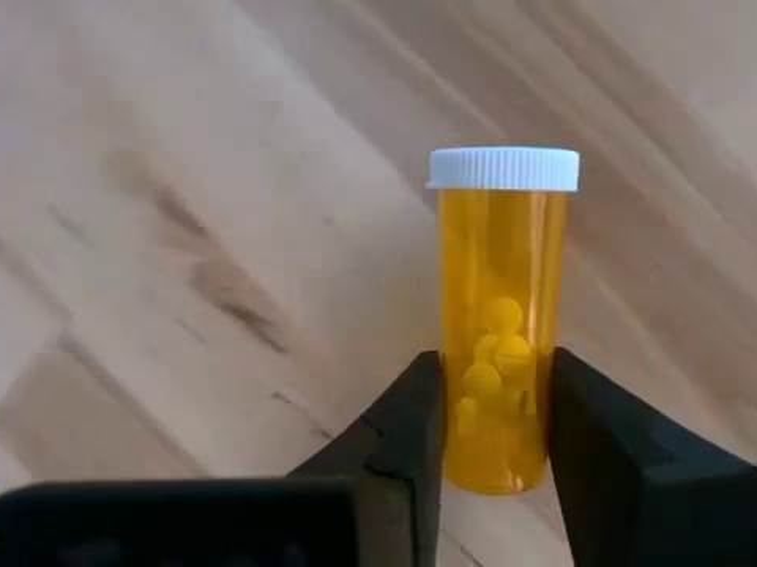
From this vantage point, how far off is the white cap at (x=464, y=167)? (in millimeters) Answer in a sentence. The depth at the white cap at (x=464, y=167) is 89 mm.
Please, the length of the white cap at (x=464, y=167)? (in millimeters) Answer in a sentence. The actual length of the white cap at (x=464, y=167) is close to 27 mm.
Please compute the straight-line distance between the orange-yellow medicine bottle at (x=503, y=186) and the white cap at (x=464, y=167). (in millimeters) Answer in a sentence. The orange-yellow medicine bottle at (x=503, y=186) and the white cap at (x=464, y=167) are 8 mm apart.
